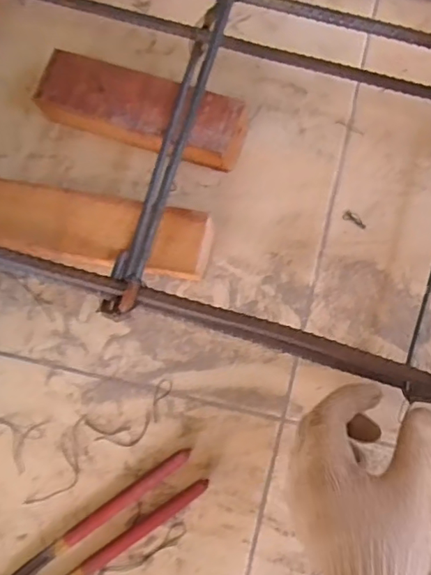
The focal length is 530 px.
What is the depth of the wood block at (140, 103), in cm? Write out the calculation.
Opposite edges: (39, 80), (245, 139)
Actual size ≈ 21.0 cm
Size in the image = √((245 − 39)² + (139 − 80)²) = 214 px
Distance = focal length × actual size / size in the image = 530 × 21.0 / 214 = 52.0 cm
